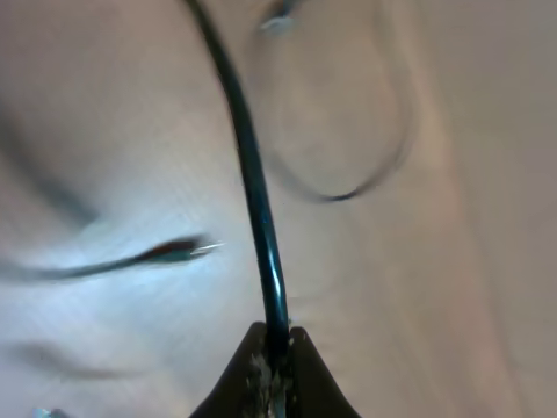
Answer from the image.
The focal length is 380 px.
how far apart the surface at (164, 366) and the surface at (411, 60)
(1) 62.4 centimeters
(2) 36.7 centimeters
2
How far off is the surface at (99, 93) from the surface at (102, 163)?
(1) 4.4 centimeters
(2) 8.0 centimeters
1
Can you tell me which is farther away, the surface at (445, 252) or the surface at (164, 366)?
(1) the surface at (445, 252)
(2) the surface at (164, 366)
1
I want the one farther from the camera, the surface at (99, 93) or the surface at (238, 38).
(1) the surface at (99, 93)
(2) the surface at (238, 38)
2
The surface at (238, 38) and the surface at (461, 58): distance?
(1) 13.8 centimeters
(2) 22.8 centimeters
2
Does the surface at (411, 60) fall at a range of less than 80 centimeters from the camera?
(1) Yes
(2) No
1
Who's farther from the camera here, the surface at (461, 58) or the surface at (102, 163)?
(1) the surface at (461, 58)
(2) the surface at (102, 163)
1
